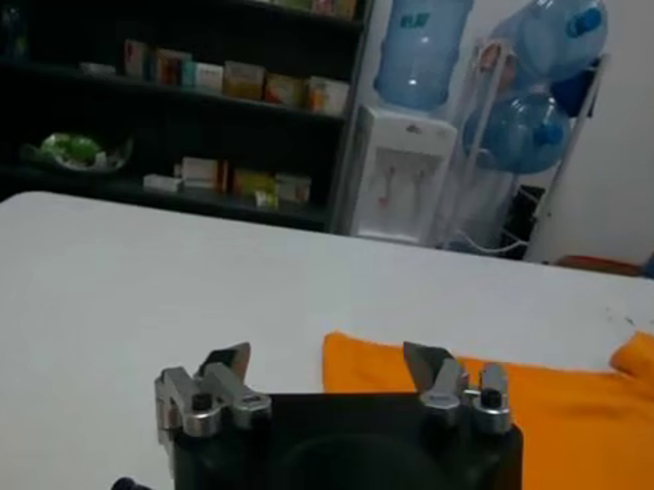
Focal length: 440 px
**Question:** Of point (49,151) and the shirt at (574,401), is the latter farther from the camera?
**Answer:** No

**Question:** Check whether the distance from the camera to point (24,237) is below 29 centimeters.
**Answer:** No

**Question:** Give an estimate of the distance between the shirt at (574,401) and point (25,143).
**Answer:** In the real scene, the shirt at (574,401) and point (25,143) are separated by 197.2 centimeters, point to point.

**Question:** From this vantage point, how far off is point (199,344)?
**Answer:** The distance from the camera to point (199,344) is 39.5 centimeters.

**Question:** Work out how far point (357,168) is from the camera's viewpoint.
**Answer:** The z-distance from the camera to point (357,168) is 158.8 centimeters.

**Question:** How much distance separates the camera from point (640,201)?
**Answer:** From where the picture was taken, point (640,201) is about 204.6 centimeters away.

